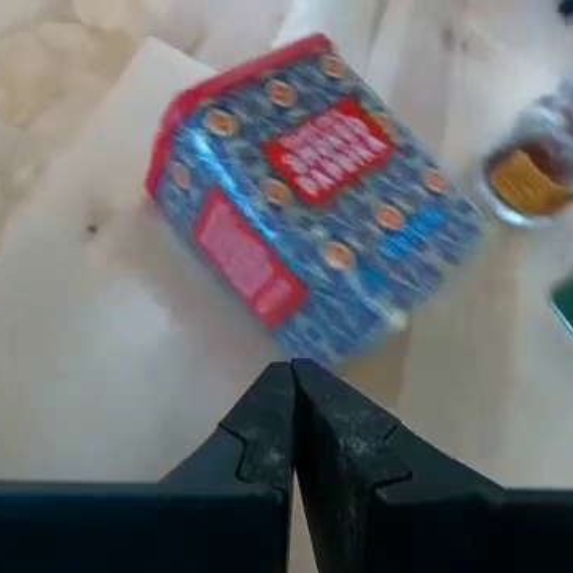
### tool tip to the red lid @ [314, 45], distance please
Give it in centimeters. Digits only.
10.3

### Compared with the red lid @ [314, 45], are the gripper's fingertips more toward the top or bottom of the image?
bottom

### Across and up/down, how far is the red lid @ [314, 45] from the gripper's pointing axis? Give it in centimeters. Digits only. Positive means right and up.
1.3, 7.2

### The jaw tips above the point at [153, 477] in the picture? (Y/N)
Y

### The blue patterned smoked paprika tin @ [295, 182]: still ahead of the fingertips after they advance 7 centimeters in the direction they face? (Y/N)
N

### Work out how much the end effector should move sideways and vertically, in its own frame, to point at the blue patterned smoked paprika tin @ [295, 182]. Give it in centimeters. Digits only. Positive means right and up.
0.5, 3.6

